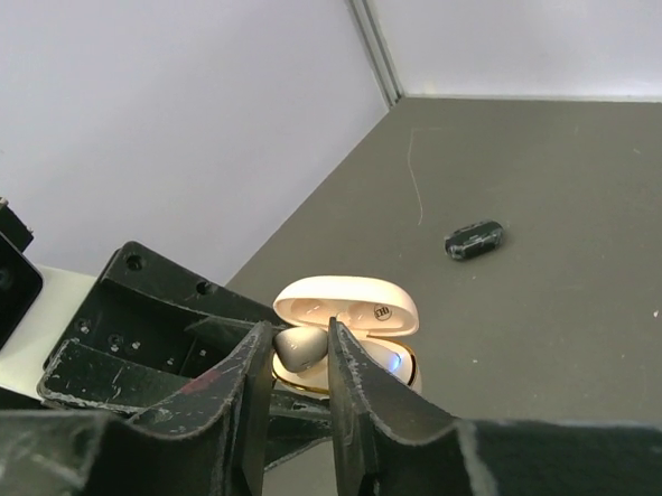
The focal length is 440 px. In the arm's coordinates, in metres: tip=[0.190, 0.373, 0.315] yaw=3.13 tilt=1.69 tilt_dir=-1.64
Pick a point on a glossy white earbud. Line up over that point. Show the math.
Glossy white earbud: at (299, 348)
Going straight down, the gripper lands: below the picture
Offset right in the picture ≈ -0.003 m
Offset up in the picture ≈ -0.003 m
Picture right, in the arm's axes = (cos(yaw), sin(yaw)) = (cos(3.13), sin(3.13)) = (-1.000, 0.012)
Picture up, in the arm's axes = (-sin(yaw), cos(yaw)) = (-0.012, -1.000)
Move = offset right × picture right + offset up × picture up = -0.003 × (-1.000, 0.012) + (-0.003) × (-0.012, -1.000) = (0.003, 0.003) m
Target = tip + move = (0.190, 0.373) + (0.003, 0.003) = (0.193, 0.376) m
Length of the move = √(0.003² + 0.003²) = 0.004 m
Already lined up (within 0.02 m)? 0.004 < 0.02, so yes
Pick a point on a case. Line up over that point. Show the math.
Case: at (393, 361)
Going straight down, the gripper lands: below the picture
Offset right in the picture ≈ 0.025 m
Offset up in the picture ≈ -0.006 m, after correcting for the viewing angle (in raw pixels, the point is above the landing spot)
Picture right, in the arm's axes = (cos(yaw), sin(yaw)) = (cos(3.13), sin(3.13)) = (-1.000, 0.012)
Picture up, in the arm's axes = (-sin(yaw), cos(yaw)) = (-0.012, -1.000)
Move = offset right × picture right + offset up × picture up = 0.025 × (-1.000, 0.012) + (-0.006) × (-0.012, -1.000) = (-0.025, 0.006) m
Target = tip + move = (0.190, 0.373) + (-0.025, 0.006) = (0.165, 0.379) m
Length of the move = √((-0.025)² + 0.006²) = 0.026 m
Already lined up (within 0.02 m)? 0.026 ≥ 0.02, so no
